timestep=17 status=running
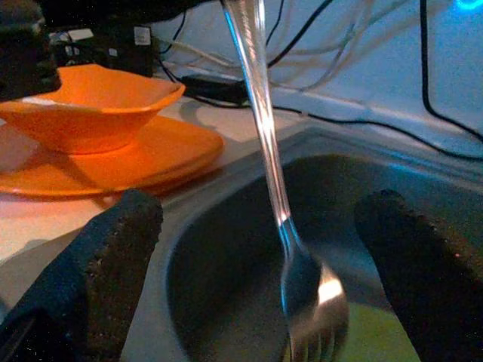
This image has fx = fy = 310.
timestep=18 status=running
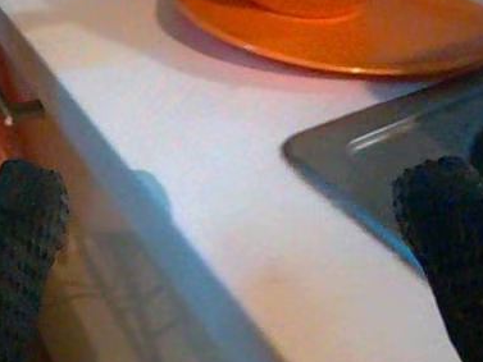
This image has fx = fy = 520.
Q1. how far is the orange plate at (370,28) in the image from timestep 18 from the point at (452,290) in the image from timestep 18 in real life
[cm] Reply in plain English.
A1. It comes to 29.3 cm.

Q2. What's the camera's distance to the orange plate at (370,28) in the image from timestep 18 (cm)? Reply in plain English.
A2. 34.9 cm or so.

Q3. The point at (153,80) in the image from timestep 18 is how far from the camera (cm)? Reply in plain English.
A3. Looks like 29.1 cm.

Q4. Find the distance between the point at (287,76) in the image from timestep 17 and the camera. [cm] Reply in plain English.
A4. Looks like 50.7 cm.

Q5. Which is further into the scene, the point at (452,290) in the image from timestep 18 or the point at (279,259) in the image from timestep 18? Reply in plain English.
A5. My answer is the point at (279,259) in the image from timestep 18.

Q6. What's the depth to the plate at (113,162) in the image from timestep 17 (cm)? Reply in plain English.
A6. The depth is 28.1 cm.

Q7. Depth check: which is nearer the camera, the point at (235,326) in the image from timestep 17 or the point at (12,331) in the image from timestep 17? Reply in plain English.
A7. The nearer one is the point at (12,331) in the image from timestep 17.

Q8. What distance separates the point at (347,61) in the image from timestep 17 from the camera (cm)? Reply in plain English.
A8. Looks like 44.1 cm.

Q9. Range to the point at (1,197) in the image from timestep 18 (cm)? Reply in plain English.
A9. Around 7.9 cm.

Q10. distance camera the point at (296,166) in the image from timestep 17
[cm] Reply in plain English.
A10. Its depth is about 34.9 cm.

